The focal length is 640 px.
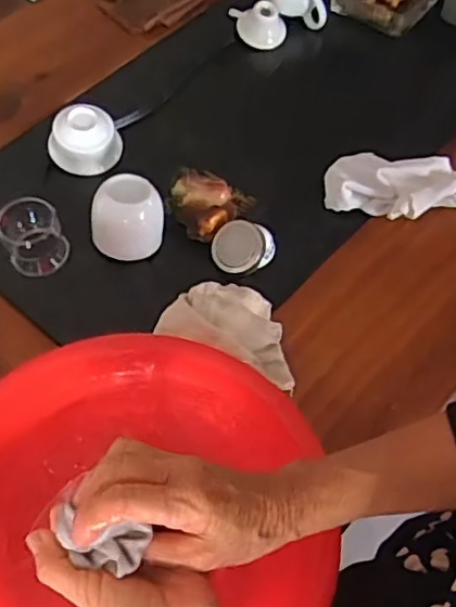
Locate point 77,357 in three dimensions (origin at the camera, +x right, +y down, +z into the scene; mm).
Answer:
(-125, 45, 530)

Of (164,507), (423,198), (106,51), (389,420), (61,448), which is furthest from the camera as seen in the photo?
(106,51)

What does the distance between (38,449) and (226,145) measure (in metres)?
0.527

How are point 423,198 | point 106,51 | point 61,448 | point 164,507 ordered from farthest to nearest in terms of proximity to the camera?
1. point 106,51
2. point 423,198
3. point 61,448
4. point 164,507

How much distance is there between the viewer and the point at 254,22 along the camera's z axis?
0.890 metres

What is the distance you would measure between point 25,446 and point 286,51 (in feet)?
2.169

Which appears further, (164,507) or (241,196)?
(241,196)

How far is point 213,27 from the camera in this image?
0.897 meters

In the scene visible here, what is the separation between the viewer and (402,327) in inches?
26.00

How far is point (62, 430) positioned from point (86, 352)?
0.068 metres

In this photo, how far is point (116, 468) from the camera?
351mm

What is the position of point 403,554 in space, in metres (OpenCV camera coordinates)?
(0.121, 0.173, 0.426)

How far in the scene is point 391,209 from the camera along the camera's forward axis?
721mm

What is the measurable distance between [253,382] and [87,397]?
0.143 meters

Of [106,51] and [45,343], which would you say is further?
[106,51]

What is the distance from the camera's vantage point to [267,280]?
68.5 centimetres

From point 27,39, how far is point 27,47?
0.41 inches

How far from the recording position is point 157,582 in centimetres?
34.9

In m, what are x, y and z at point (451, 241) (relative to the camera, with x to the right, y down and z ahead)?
(0.248, -0.068, 0.720)

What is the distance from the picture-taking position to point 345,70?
3.069 ft

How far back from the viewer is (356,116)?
94.5 cm

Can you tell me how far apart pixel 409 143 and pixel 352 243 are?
0.317 meters

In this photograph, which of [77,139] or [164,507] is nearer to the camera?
[164,507]
